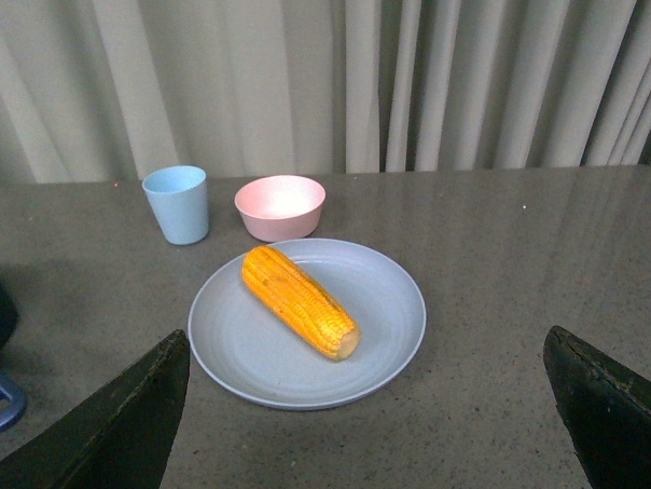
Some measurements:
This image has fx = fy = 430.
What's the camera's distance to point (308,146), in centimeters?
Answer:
Depth: 71.9 cm.
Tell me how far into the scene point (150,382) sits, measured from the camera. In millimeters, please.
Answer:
80 mm.
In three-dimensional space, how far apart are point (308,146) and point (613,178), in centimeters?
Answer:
roughly 52.3 cm
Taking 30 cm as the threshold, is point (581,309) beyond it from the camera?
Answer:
Yes.
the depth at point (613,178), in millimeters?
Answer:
Close to 721 mm.
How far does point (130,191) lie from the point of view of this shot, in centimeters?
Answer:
Looks like 71.4 cm.
